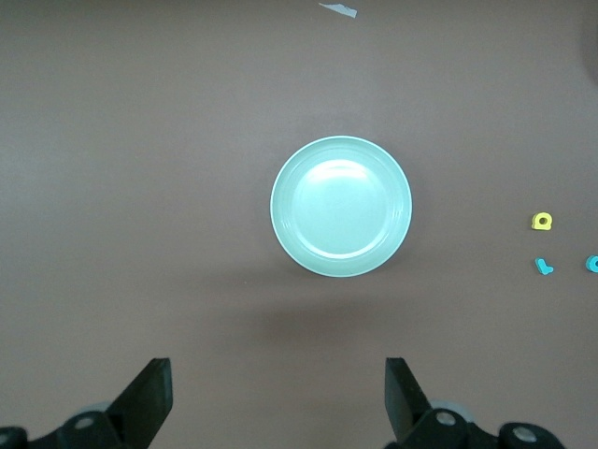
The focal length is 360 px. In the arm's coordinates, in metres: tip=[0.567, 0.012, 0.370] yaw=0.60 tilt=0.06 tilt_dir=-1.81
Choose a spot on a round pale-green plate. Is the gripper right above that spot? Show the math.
Round pale-green plate: at (340, 207)
Where the gripper would land: (307, 237)
Gap right in the picture ≈ 0.049 m
Gap up in the picture ≈ 0.044 m
Picture right, in the arm's axes = (cos(yaw), sin(yaw)) = (cos(0.60), sin(0.60)) = (0.825, 0.565)
Picture up, in the arm's axes = (-sin(yaw), cos(yaw)) = (-0.565, 0.825)
Move = gap right × picture right + gap up × picture up = 0.049 × (0.825, 0.565) + 0.044 × (-0.565, 0.825) = (0.016, 0.064) m
New position = tip + move = (0.567, 0.012) + (0.016, 0.064) = (0.583, 0.076) m
Length of the move = √(0.016² + 0.064²) = 0.066 m
Lined up (within 0.02 m)? 0.066 ≥ 0.02, so no
